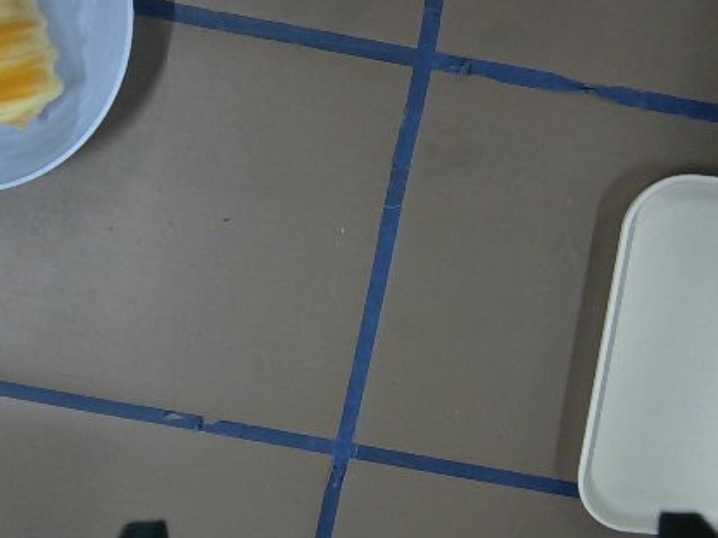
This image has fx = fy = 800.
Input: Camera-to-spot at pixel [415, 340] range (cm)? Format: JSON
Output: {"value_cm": 48}
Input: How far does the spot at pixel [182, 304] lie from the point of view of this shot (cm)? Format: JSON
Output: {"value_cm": 48}
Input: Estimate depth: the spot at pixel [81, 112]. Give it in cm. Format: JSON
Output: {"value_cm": 44}
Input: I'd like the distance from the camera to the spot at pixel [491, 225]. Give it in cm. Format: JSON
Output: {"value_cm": 46}
